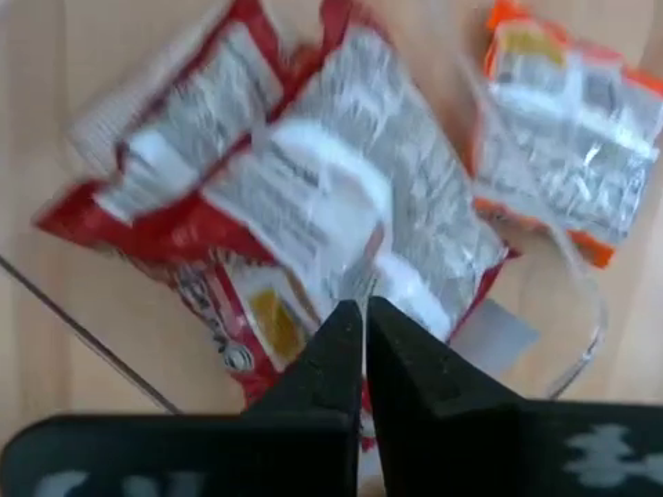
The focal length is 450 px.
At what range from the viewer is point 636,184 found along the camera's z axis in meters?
0.26

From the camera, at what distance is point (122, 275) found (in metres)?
0.23

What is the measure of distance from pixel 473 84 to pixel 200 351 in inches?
8.65

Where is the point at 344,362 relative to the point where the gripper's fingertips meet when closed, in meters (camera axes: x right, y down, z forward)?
(-0.004, 0.000, -0.037)

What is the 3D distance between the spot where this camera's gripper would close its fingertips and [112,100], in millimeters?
174

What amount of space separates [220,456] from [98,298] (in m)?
0.23

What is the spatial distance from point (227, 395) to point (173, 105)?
16.7cm

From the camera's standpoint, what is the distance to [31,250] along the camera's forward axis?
0.22m

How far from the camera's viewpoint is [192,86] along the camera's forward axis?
20.3 centimetres

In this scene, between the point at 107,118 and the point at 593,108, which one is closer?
the point at 107,118

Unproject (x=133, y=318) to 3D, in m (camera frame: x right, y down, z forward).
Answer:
(-0.109, 0.038, 0.240)

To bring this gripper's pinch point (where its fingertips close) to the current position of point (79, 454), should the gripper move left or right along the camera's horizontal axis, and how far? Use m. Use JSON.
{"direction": "left", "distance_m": 0.026}

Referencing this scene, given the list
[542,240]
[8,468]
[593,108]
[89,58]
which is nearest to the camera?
[8,468]

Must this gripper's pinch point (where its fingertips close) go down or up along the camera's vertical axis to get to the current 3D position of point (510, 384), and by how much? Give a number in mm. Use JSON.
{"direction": "down", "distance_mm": 78}

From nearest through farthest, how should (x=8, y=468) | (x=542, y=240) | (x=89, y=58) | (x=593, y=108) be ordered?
(x=8, y=468) → (x=89, y=58) → (x=593, y=108) → (x=542, y=240)

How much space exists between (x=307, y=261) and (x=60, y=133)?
0.453ft

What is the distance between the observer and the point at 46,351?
0.762 feet

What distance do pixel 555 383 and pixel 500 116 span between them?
8.10 inches

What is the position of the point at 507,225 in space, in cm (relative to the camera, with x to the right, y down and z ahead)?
(11.2, -1.5, 28.8)

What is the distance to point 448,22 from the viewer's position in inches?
9.72

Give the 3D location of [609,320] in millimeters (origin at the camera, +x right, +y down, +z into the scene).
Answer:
(202, 53, 328)

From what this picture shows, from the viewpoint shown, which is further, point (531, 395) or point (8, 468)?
point (531, 395)

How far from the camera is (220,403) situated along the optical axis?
0.27 m

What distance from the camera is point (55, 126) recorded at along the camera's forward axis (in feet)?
0.68

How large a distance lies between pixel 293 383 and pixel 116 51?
0.21 metres

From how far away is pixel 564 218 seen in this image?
262mm
